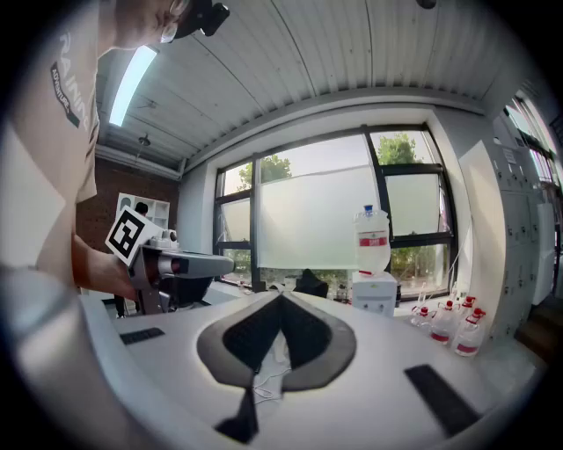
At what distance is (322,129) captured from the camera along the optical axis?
153.6cm

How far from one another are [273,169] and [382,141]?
162.6 cm

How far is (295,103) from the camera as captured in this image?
1.371 m

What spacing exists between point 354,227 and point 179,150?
317.4cm

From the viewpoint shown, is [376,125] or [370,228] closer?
[370,228]

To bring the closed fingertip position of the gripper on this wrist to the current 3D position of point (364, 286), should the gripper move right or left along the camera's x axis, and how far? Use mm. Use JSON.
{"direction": "right", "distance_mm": 544}

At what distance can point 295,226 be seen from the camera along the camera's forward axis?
5.697ft

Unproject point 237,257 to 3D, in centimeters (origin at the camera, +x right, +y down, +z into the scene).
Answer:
(-75.7, 51.7, 208.7)

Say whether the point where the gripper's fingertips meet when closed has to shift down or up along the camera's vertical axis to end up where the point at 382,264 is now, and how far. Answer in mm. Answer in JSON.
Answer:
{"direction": "down", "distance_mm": 210}

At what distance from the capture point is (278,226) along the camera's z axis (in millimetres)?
1839

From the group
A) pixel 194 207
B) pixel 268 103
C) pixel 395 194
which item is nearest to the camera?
pixel 395 194

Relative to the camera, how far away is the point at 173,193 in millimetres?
2488

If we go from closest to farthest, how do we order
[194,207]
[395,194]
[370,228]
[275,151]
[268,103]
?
[370,228], [395,194], [268,103], [275,151], [194,207]

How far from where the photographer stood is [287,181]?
6.035 ft

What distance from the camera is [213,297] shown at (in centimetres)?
179.4

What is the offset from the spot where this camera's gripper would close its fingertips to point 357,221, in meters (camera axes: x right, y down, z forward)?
(0.548, -0.081, 0.784)

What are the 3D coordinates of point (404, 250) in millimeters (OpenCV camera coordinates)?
(1371, 276, 1182)

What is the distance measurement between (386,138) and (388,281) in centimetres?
180.4

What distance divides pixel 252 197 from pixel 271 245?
79.2cm

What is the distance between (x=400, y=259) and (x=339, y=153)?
152.0 cm

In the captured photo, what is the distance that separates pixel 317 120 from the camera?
4.550 ft

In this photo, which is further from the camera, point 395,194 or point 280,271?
point 280,271

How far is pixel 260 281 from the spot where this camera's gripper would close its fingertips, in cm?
185.8

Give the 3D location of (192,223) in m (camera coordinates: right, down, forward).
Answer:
(-1.687, -0.038, 2.184)

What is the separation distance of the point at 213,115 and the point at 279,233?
77.95 inches

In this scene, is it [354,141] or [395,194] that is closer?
[395,194]

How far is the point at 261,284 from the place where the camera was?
68.18 inches
